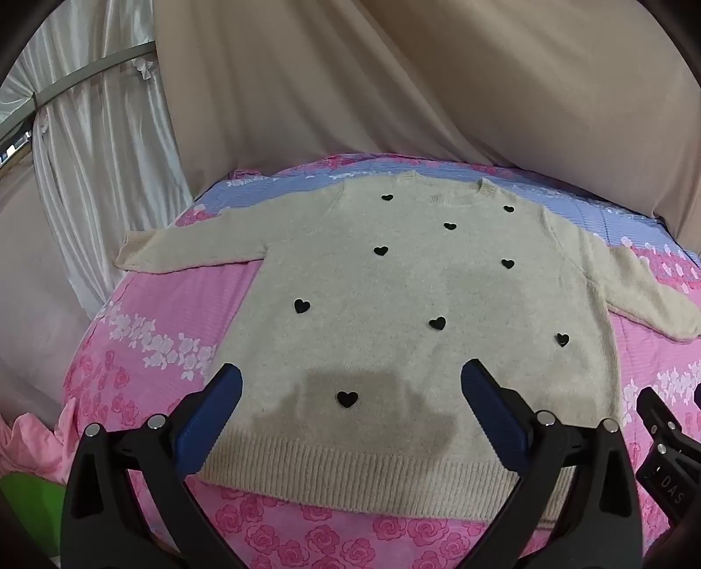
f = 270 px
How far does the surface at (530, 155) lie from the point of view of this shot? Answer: 44.3cm
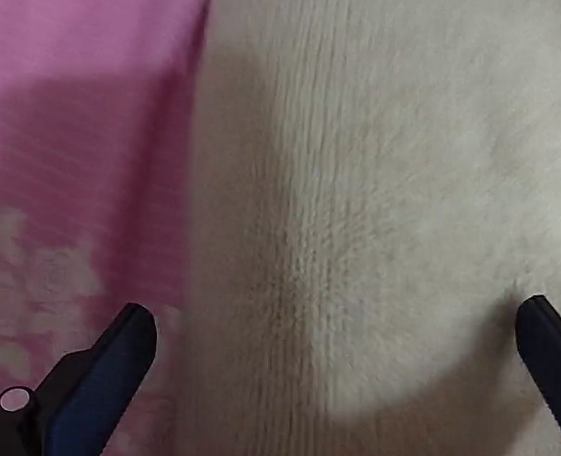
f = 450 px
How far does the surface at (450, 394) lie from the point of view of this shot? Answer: 11.2cm
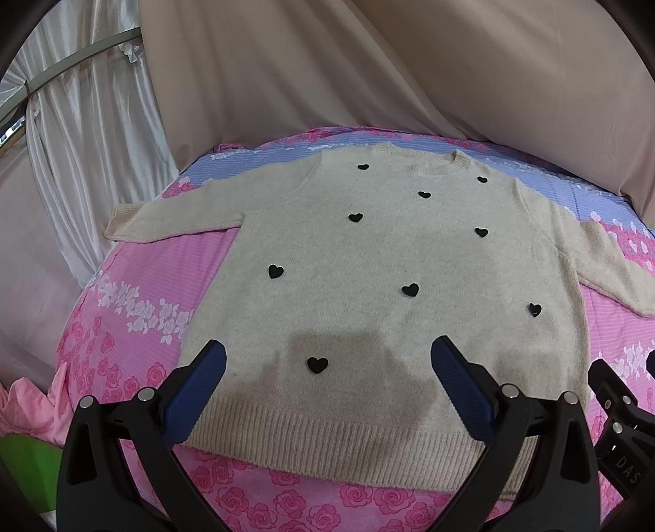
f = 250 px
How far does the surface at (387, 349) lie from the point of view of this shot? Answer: 22.8cm
